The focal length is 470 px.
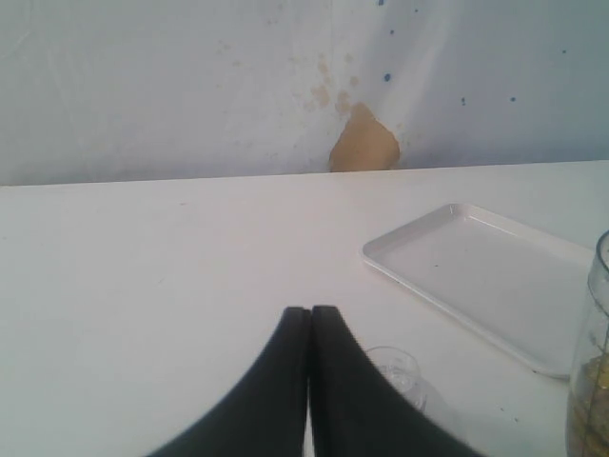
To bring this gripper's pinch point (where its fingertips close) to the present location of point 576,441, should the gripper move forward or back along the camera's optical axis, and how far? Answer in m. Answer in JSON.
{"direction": "forward", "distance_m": 0.149}

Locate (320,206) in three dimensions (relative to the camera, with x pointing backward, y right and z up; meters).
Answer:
(-0.623, 0.023, 0.002)

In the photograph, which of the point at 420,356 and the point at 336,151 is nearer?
the point at 420,356

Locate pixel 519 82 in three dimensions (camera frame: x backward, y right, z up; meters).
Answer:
(-0.677, 0.310, 0.179)

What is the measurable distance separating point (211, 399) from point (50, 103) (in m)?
0.566

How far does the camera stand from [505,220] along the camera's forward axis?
53.4 centimetres

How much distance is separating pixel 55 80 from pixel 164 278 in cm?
39.6

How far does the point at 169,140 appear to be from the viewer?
74.1 centimetres

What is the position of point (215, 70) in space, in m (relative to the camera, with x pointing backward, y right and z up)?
(-0.694, -0.129, 0.201)

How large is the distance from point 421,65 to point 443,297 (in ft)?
1.237

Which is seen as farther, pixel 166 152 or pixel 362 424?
pixel 166 152

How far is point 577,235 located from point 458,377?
267 mm

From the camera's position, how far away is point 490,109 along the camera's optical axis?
27.55 inches

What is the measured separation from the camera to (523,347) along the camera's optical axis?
371 mm

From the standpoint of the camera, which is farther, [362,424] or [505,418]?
[505,418]

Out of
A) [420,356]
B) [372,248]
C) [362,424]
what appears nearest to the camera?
[362,424]

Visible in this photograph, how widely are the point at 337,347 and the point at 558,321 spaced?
1.218 feet

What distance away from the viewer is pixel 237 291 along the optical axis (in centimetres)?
45.8

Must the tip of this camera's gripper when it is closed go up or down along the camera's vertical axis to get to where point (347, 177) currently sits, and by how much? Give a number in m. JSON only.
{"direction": "up", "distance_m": 0.077}

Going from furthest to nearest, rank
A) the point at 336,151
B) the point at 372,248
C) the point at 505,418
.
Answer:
the point at 336,151, the point at 372,248, the point at 505,418

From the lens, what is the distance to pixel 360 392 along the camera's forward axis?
0.077 m

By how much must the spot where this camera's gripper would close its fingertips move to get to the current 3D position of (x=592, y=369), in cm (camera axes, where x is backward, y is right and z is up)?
(-12.2, 14.6, -5.1)

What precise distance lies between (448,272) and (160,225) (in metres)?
0.356

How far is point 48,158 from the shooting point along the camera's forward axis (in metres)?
0.756

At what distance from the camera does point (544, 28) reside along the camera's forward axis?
639mm

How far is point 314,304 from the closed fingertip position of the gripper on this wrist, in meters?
0.318

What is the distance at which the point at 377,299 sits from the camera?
43.2 centimetres
